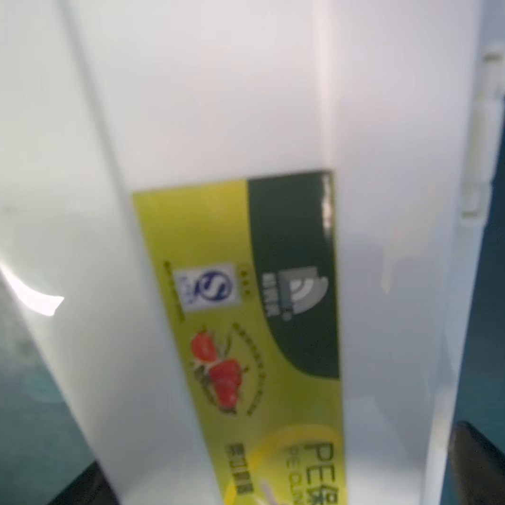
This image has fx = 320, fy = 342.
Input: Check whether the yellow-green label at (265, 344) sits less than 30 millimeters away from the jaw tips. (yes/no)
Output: No
